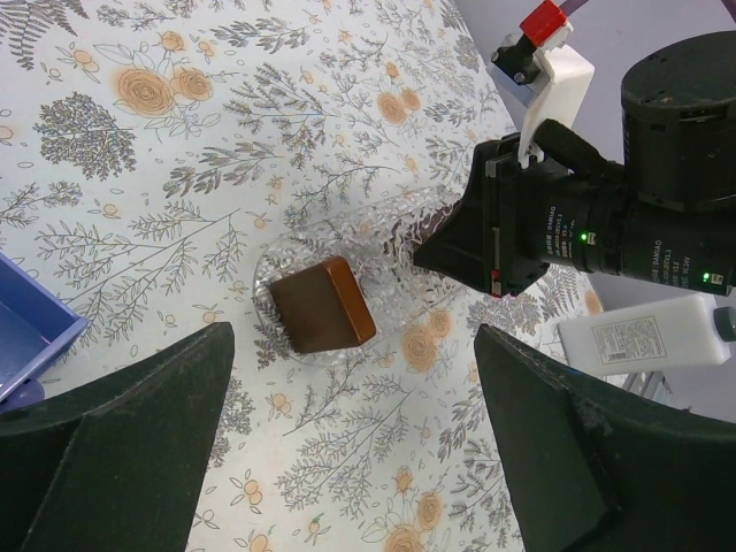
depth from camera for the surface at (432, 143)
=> 52.9 cm.
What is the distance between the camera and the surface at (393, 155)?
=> 48.1 cm.
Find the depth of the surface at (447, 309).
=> 46.9 cm.
